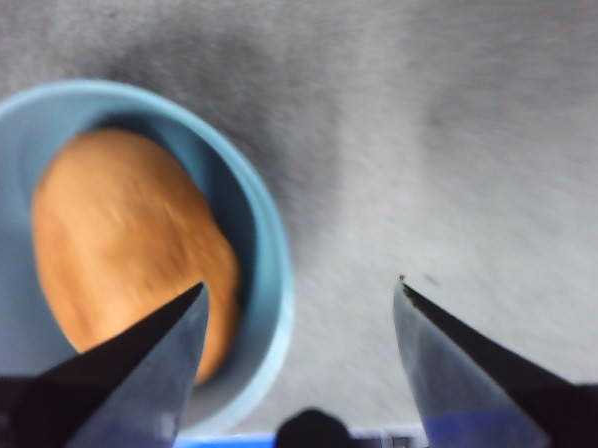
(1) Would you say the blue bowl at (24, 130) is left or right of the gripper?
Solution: left
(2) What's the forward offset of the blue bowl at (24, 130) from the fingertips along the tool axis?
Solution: 1.3 inches
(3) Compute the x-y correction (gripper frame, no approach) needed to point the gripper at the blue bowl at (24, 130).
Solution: 3.7 inches to the left / 1.6 inches up
